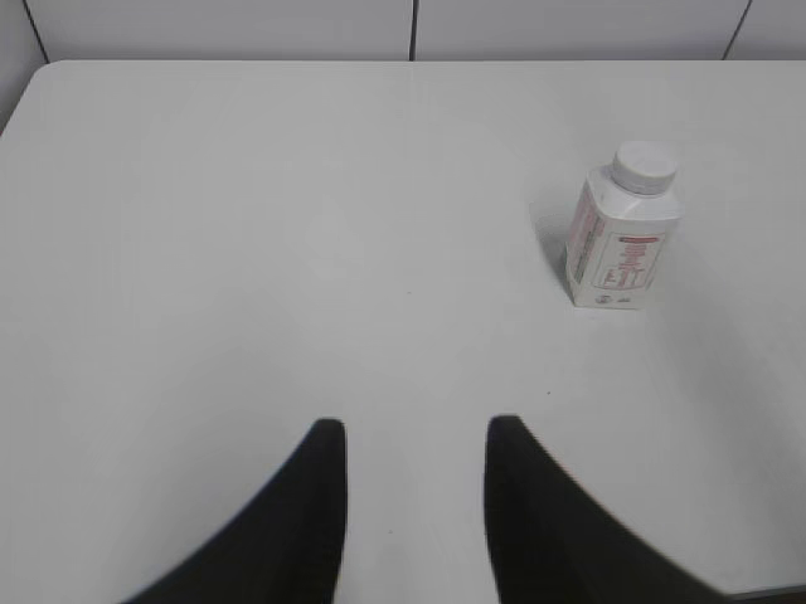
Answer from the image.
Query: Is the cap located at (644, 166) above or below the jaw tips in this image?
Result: above
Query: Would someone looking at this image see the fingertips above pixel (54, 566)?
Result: yes
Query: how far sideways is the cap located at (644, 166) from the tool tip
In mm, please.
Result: 134 to the right
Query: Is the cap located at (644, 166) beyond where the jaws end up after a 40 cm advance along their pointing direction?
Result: no
